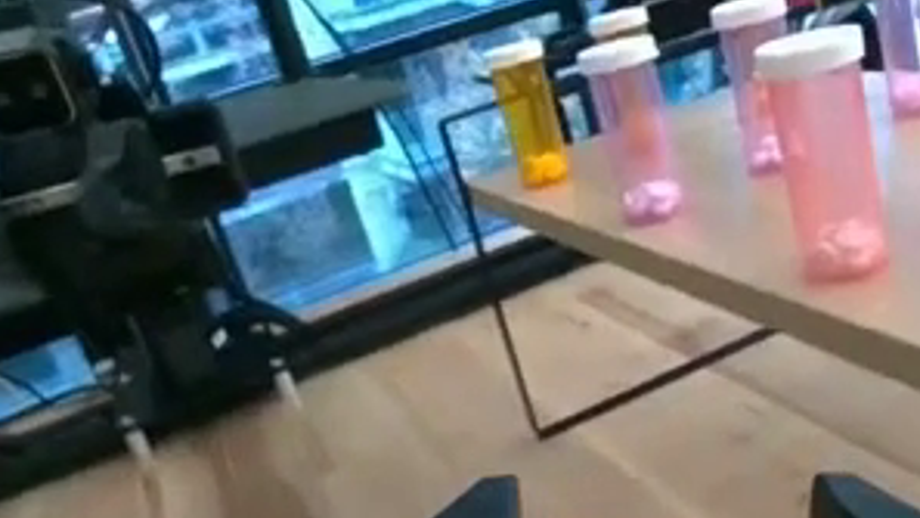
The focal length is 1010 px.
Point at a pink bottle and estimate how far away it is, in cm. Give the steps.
Position in the image: (810, 63)
Edges: (806, 36), (854, 276)
Size in pixels = √((854 - 806)² + (276 - 36)²) = 245 px
Real size ≈ 6.2 cm
Depth = focal length · real size / size in pixels = 1010 · 6.2 / 245 = 25.6 cm
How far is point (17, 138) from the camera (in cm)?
54.4
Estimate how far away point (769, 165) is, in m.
0.374
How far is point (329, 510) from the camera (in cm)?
54.3
